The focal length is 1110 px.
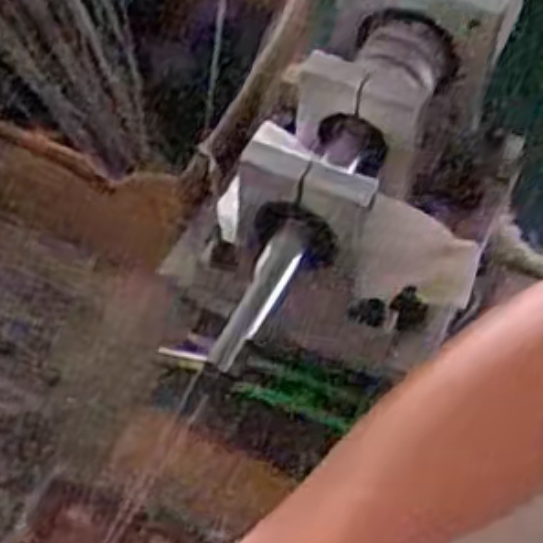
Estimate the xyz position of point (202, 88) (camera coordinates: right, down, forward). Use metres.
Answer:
(-0.046, -0.120, 0.737)

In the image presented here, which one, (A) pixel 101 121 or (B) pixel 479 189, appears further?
(A) pixel 101 121

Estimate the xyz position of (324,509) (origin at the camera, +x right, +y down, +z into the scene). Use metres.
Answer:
(0.019, 0.087, 0.401)

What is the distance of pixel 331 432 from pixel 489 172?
175 millimetres

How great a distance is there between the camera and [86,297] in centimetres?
60.5

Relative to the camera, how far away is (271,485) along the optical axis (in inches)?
20.91

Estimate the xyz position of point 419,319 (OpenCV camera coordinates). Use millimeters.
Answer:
(74, 24, 548)

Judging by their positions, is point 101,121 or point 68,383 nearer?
point 68,383

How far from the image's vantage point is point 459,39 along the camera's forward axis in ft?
1.837

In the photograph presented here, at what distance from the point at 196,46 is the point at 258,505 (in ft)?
1.076

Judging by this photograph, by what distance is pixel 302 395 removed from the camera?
21.81 inches

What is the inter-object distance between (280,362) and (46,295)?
141mm

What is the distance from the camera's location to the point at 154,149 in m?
0.714

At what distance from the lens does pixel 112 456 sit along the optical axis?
531 mm

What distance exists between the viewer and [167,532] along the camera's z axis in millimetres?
493

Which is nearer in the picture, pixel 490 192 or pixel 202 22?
pixel 490 192

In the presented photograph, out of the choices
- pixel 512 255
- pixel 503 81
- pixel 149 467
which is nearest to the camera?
pixel 149 467

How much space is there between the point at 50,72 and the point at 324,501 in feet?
1.338

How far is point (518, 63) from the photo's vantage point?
579 mm

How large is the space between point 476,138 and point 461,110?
2.3cm

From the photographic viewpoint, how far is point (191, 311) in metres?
0.582

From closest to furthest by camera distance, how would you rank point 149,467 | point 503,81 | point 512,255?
point 149,467 → point 503,81 → point 512,255

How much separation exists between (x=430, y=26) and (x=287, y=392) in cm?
19.8
